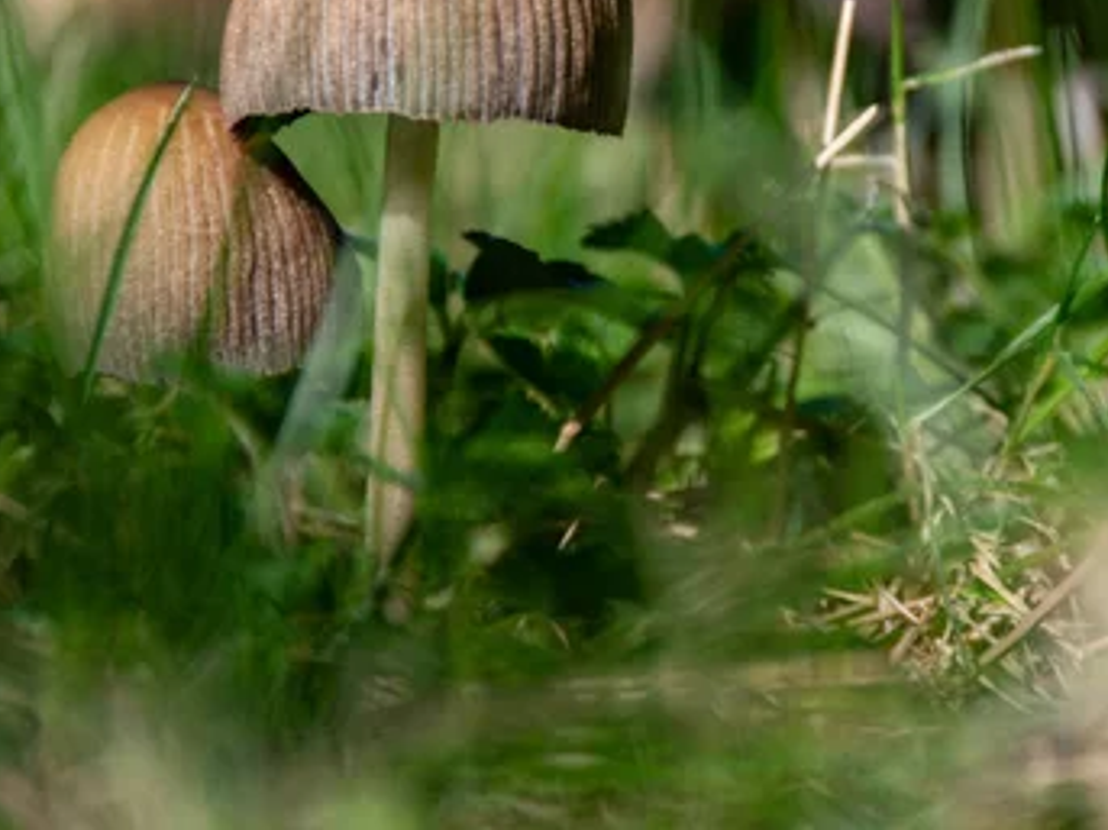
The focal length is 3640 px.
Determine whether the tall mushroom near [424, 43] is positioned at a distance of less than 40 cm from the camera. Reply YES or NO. YES.
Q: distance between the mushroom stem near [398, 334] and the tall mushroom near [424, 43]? 2.3 cm.
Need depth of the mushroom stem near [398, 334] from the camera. 26.5 cm.
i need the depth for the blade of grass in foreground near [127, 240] 25.6 cm.
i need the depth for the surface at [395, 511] 26.2 cm.
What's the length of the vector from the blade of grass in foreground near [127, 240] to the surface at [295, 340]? 2.1 cm.
